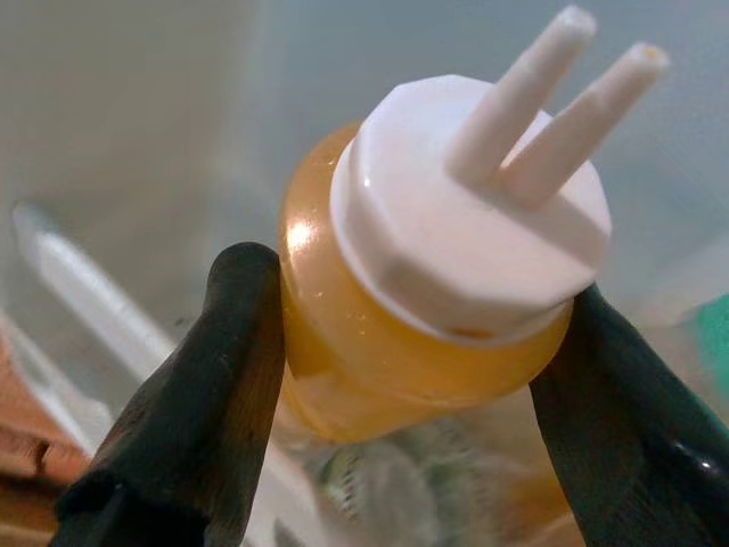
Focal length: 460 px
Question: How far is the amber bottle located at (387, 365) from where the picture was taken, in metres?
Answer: 0.065 metres.

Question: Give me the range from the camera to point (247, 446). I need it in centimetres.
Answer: 6.7 centimetres.

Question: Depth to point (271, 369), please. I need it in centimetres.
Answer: 7.5 centimetres.

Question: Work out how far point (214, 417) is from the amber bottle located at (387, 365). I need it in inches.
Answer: 0.9 inches.

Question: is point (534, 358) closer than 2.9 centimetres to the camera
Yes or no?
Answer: No.

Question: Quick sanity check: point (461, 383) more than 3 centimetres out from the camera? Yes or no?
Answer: Yes.

